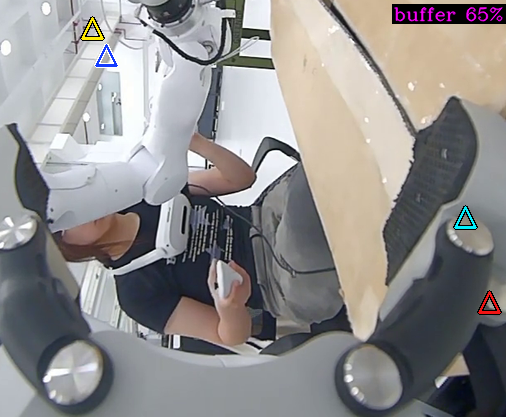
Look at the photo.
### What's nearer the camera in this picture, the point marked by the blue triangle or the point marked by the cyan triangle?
the point marked by the cyan triangle

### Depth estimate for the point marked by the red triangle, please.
approx. 7.9 centimetres

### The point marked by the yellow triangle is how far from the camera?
approx. 632.7 centimetres

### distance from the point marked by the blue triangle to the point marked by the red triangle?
approx. 703.7 centimetres

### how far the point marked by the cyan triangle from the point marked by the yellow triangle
approx. 759.1 centimetres

